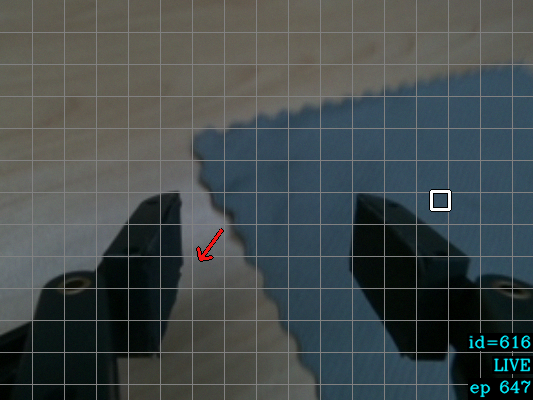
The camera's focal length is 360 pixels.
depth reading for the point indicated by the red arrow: 5.4 inches
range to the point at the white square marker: 7.3 inches
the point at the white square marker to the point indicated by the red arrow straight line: 4.8 inches
